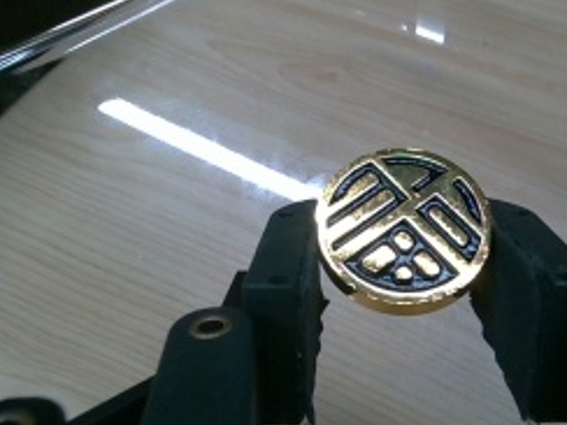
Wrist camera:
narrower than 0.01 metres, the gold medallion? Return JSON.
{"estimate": false}
